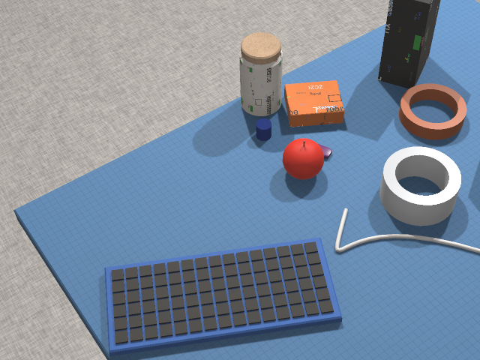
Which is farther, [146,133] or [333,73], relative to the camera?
[146,133]

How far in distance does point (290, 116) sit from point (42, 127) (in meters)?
1.308

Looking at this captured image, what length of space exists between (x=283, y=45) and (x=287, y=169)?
1.474 meters

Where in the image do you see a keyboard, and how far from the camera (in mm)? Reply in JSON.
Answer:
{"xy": [219, 296], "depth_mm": 1038}

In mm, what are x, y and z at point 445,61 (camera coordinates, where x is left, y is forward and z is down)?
(-350, 1347, -203)

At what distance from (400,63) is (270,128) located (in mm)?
243

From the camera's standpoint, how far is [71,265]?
1095 millimetres

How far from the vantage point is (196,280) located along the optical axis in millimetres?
1058

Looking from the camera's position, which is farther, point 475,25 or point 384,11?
point 384,11

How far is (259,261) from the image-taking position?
42.20 inches

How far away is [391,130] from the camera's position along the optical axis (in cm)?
124.6

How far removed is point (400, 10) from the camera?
3.934 ft

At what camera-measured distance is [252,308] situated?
1.025 m

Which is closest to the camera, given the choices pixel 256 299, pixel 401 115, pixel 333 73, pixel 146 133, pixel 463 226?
pixel 256 299

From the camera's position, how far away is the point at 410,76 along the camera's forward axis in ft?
4.213

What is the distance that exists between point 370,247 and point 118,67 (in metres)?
1.595

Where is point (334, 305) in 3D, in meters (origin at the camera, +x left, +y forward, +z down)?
(-0.123, 1.028, 0.164)

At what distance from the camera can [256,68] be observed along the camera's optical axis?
46.77 inches
